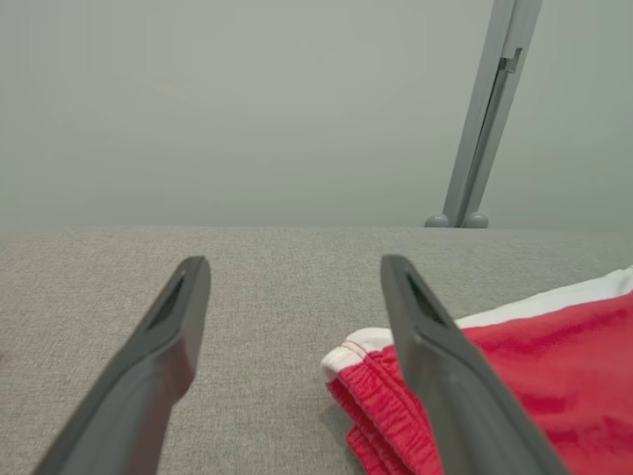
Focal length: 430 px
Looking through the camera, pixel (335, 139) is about 26 inches away.
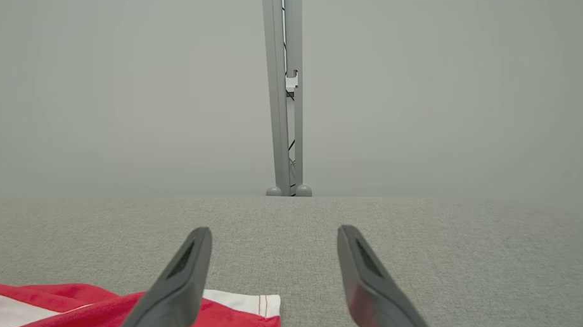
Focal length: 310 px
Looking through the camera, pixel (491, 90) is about 26 inches away.
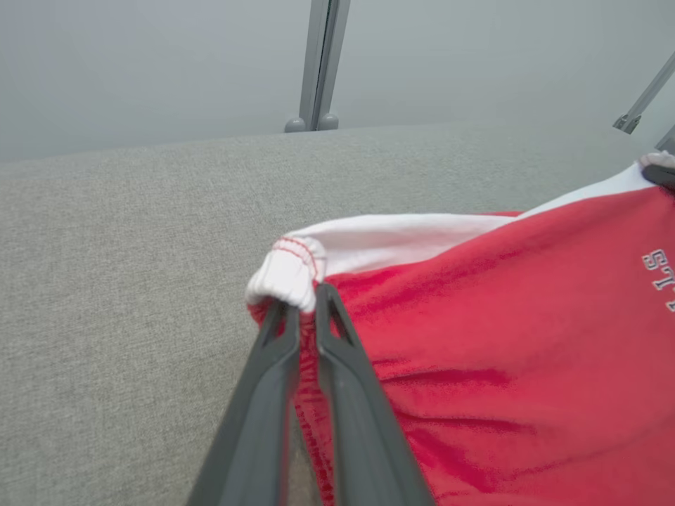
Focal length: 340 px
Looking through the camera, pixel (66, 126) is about 19 inches away.
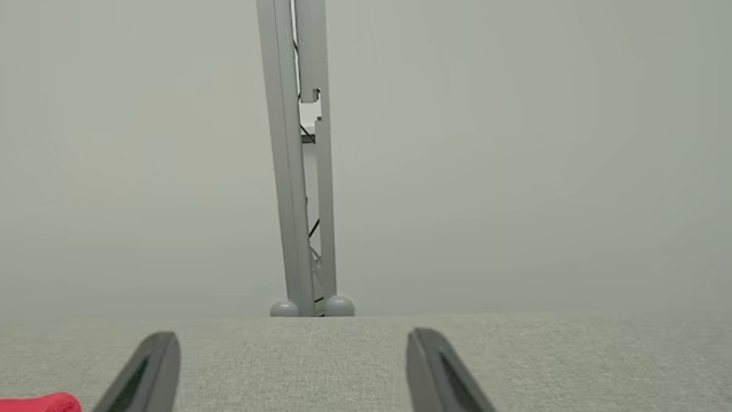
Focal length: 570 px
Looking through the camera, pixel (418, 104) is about 27 inches away.
